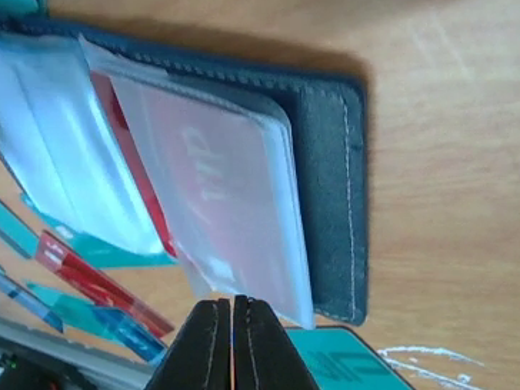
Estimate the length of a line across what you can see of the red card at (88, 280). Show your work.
True size ≈ 8.5 cm
Endpoints: (39, 244), (162, 335)
Apparent size = √((162 − 39)² + (335 − 244)²) = 153 px
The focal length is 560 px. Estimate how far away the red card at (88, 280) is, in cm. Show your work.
Depth = focal length × true size ÷ apparent size = 560 × 8.5 ÷ 153 = 31.1 cm
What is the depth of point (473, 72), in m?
0.100
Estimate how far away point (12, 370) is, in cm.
57.6
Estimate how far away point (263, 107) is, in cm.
12.1
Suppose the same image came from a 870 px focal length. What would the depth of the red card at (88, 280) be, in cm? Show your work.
Depth = focal length × true size ÷ apparent size = 870 × 8.5 ÷ 153 = 48.3 cm
